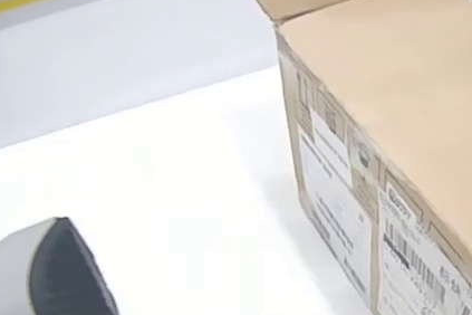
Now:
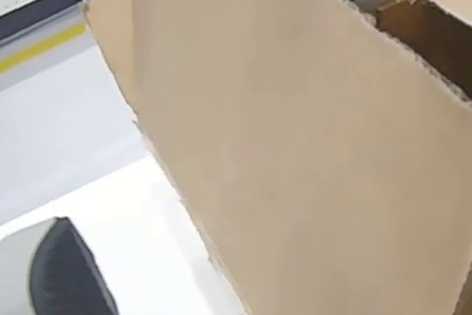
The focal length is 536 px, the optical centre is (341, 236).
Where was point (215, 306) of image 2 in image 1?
[255, 227]
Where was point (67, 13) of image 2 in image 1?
out of view
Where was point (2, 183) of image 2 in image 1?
out of view
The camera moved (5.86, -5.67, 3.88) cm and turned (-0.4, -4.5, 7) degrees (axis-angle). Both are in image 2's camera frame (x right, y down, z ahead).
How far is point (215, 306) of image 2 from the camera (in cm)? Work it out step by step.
Same point in image 1: (255, 227)
Lens distortion: small
Corrected for the turn = (255, 227) rotated by (0.4, 4.5, -7) degrees = (297, 231)
Parallax in x = 297 − 215 = 82 px
Pixels from centre = 297 − 341 = -44 px
Depth = (focal length × move right − pixels from centre × move ahead) / parallax = (536 × 5.86 − (-44) × 3.88) / 82 = (3140.96 − (-170.72)) / 82 = 3311.68 / 82 = 40.4 cm
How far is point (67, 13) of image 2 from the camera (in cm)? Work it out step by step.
Same point in image 1: out of view, so can't triangulate
Depth ≈ 213.5 cm
